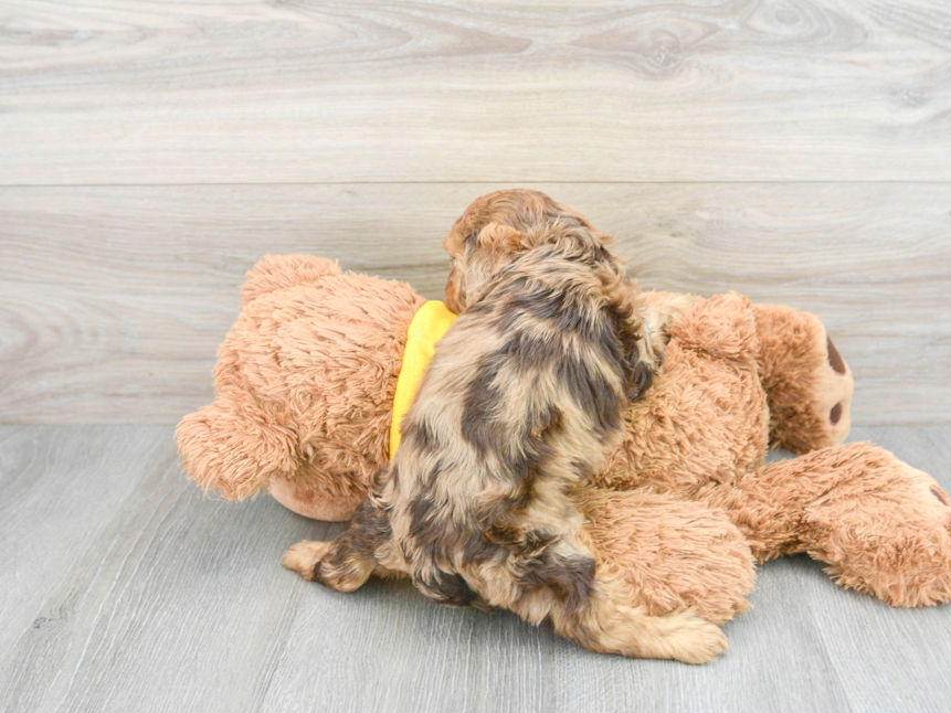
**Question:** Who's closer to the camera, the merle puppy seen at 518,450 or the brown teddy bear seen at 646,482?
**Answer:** merle puppy

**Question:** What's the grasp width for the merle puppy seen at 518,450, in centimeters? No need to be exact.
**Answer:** 11

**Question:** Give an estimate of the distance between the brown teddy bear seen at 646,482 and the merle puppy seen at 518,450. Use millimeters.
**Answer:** 133

